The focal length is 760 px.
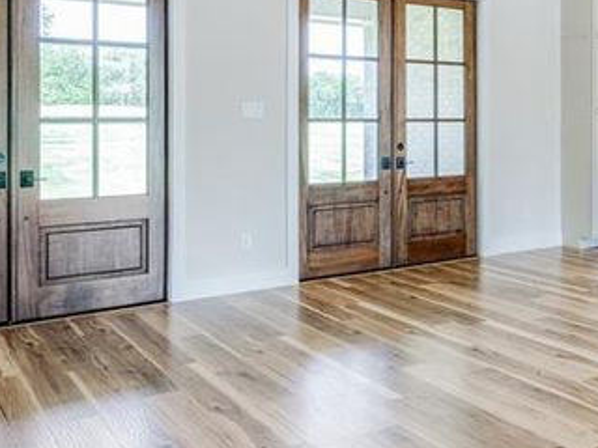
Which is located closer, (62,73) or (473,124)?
(62,73)

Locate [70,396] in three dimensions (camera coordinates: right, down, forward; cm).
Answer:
(-95, 74, 395)

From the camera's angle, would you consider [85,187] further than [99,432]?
Yes

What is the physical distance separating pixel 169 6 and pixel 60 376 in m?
2.46

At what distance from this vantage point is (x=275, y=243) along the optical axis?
5.91 meters

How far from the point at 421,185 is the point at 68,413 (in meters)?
3.47

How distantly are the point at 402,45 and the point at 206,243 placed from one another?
2171mm

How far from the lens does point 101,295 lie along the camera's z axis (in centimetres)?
550

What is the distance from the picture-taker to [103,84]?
5.35m

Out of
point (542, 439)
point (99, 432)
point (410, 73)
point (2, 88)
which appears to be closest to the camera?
point (542, 439)

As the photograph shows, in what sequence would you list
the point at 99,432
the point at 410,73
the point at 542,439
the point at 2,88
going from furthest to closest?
the point at 410,73 → the point at 2,88 → the point at 99,432 → the point at 542,439

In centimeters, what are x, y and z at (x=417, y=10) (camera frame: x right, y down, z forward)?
(98, -180, 621)

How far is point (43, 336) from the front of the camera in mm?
5016

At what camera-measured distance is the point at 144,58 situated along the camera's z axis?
5.43m

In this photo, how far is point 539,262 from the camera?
6354mm

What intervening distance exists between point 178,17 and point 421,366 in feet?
9.58

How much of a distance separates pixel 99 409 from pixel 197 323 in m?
1.35

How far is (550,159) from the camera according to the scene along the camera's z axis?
23.0 feet

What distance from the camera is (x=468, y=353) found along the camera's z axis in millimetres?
4059

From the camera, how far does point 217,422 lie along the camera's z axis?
3.47 meters

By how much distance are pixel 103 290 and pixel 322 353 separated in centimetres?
183

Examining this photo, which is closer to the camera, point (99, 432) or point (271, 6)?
point (99, 432)

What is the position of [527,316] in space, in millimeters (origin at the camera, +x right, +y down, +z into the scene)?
(1430, 585, 4676)
